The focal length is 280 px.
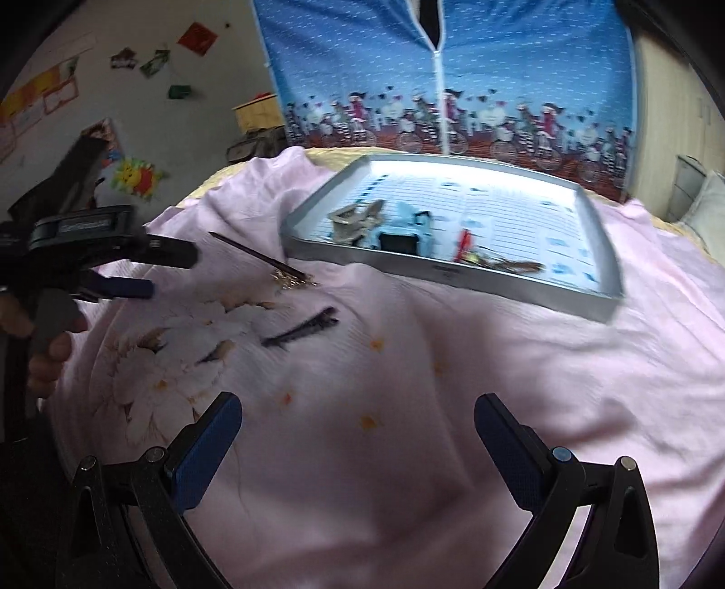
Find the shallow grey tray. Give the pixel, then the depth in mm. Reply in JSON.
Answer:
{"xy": [452, 272], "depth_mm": 215}

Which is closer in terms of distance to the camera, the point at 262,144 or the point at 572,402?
the point at 572,402

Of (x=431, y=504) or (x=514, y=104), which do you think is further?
(x=514, y=104)

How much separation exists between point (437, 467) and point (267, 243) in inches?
11.05

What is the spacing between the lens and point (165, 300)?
0.227 meters

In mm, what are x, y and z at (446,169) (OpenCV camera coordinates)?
(135, -224, 368)

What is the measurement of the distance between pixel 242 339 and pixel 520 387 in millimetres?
187

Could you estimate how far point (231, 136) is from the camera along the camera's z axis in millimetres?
1908

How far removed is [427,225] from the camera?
10.27 inches

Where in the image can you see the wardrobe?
(670, 113)

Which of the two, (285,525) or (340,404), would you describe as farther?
(340,404)

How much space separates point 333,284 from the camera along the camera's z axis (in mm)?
250

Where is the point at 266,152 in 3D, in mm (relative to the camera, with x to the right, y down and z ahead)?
(-462, -825, 1179)

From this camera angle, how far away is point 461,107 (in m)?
0.724

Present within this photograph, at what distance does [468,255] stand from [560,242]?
0.405 feet

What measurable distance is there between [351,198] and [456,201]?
14.4cm

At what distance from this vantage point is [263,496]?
106mm

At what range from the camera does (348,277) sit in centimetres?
25.0

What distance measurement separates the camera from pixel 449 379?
0.162 metres
